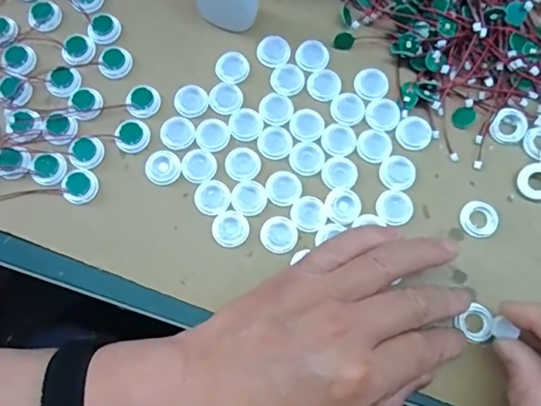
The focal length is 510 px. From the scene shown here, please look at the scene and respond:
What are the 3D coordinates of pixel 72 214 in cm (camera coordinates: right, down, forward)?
(-12.7, 0.8, 32.0)

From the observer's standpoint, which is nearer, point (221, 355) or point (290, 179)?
point (221, 355)

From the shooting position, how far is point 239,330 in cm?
27.6

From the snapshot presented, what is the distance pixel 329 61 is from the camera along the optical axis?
1.158 ft

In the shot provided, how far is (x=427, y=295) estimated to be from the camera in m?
0.279

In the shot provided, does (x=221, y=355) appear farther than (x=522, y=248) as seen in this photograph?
No

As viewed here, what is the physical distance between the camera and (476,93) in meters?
0.349

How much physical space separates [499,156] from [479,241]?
59 mm

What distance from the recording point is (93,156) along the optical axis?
1.068ft

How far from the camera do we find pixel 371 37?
361 millimetres

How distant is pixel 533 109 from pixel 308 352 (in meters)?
0.228

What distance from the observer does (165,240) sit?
12.57 inches

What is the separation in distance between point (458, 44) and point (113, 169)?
24.1 cm

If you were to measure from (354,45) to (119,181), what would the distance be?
0.611ft

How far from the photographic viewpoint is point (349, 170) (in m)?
0.335

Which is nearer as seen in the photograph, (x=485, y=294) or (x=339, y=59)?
(x=485, y=294)

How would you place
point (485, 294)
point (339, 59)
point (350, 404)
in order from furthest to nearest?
point (339, 59)
point (485, 294)
point (350, 404)

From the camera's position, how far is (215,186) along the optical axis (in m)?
0.327

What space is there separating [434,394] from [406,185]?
12.8cm

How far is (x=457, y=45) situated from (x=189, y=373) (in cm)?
26.7

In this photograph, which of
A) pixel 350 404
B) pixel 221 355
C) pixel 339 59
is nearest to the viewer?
pixel 350 404

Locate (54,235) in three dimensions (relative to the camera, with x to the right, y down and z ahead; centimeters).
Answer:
(-13.8, 2.0, 31.8)

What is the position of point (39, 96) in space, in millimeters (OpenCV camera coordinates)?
(-157, -73, 338)
